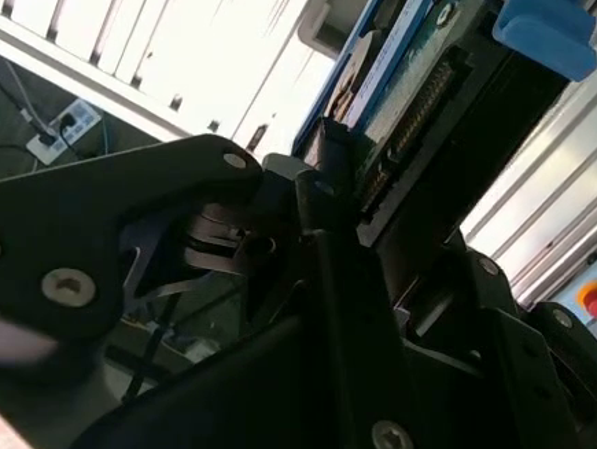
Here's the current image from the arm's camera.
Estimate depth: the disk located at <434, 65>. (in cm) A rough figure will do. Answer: Its depth is about 11 cm.
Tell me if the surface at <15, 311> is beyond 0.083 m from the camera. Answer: nope
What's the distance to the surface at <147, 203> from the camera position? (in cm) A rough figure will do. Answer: It's about 9 cm away.
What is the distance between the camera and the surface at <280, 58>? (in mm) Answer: The camera is 482 mm from the surface at <280, 58>.
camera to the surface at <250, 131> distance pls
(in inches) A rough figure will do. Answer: Maybe 21 in.
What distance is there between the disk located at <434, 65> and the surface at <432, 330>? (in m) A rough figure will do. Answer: Around 0.06 m.
